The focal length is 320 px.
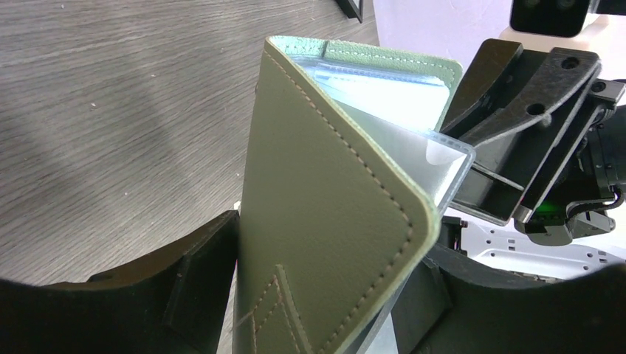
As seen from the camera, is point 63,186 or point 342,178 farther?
point 63,186

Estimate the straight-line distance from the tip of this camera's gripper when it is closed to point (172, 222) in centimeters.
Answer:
11.6

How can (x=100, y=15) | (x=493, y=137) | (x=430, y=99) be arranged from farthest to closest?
(x=100, y=15) → (x=493, y=137) → (x=430, y=99)

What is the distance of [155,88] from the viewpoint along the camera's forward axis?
208 mm

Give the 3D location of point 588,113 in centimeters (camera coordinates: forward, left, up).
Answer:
(17.6, -15.4, 3.6)

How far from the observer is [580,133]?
17.8 cm

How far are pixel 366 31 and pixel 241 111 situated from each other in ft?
1.30

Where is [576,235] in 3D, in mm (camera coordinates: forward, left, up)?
(295, -246, -54)

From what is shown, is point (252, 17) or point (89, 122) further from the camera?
point (252, 17)

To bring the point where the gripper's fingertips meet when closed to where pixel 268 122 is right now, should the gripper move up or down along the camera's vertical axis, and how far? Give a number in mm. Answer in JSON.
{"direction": "up", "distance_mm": 37}

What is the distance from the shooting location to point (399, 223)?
5.9 cm

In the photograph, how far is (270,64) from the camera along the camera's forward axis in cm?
10.9

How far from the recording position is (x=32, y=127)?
0.15 m

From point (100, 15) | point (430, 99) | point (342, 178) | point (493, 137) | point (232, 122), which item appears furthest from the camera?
point (232, 122)

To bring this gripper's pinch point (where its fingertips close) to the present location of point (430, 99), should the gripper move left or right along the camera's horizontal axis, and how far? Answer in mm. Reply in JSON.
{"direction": "right", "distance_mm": 52}

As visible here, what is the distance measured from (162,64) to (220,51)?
60mm

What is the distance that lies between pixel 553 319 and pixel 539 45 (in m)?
0.21

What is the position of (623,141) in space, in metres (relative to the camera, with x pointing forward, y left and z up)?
(0.216, -0.212, 0.025)

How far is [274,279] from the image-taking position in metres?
0.10

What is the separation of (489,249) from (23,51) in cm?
51.7

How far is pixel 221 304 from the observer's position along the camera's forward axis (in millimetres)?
124

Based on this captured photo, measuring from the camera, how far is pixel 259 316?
10.4 centimetres

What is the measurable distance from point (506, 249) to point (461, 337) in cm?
45.0

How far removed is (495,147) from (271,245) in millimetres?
135

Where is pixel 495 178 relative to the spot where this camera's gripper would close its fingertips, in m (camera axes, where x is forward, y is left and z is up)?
(0.022, -0.102, 0.018)

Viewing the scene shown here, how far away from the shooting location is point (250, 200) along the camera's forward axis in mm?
120

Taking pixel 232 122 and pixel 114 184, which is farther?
pixel 232 122
